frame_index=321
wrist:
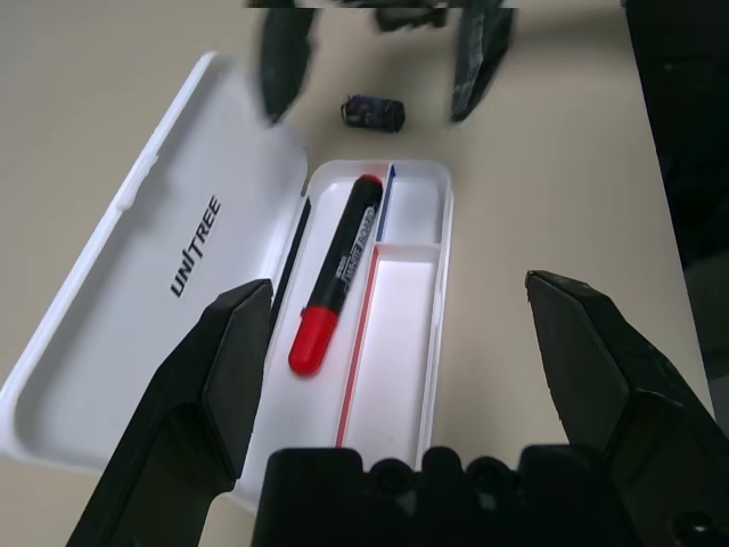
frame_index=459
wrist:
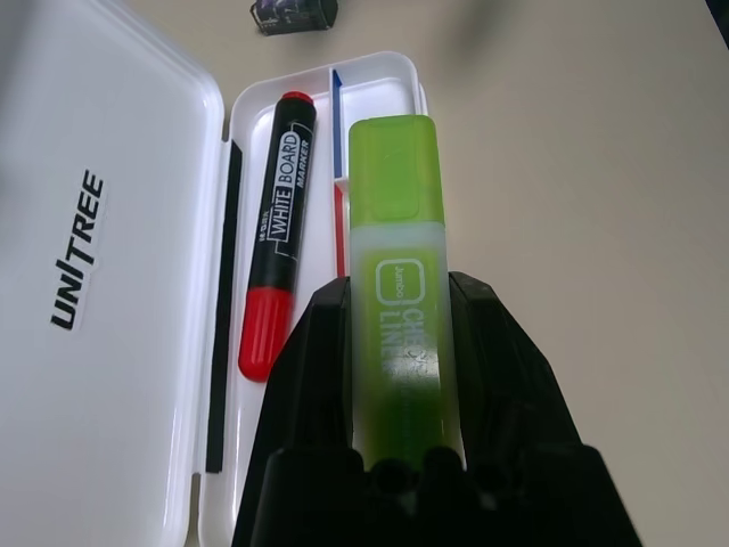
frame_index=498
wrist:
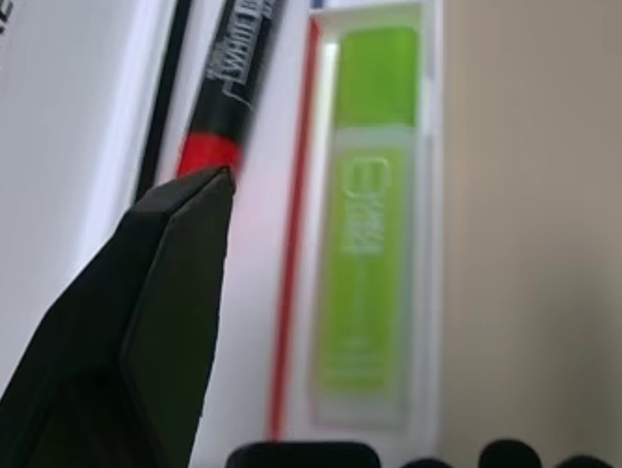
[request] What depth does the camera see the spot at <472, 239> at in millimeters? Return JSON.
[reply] {"value_mm": 195}
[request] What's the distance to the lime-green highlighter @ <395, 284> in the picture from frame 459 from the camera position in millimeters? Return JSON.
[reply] {"value_mm": 106}
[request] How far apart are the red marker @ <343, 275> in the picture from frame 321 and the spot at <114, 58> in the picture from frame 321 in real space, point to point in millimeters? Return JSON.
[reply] {"value_mm": 352}
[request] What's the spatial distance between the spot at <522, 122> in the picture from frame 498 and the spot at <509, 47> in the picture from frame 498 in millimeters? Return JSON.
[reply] {"value_mm": 26}
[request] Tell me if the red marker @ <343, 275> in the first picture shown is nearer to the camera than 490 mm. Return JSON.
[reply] {"value": true}
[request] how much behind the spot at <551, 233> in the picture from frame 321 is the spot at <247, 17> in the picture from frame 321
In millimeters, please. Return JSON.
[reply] {"value_mm": 181}
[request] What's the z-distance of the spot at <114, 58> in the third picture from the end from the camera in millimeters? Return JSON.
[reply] {"value_mm": 419}
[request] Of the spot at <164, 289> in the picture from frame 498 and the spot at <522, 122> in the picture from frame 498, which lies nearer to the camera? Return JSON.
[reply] {"value": "spot at <164, 289> in the picture from frame 498"}
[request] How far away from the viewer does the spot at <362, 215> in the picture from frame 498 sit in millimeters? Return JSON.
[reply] {"value_mm": 193}
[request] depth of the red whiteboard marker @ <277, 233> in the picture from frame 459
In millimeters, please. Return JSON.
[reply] {"value_mm": 172}
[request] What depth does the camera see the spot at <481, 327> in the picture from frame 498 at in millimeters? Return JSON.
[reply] {"value_mm": 186}
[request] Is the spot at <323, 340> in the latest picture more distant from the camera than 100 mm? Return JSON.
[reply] {"value": true}
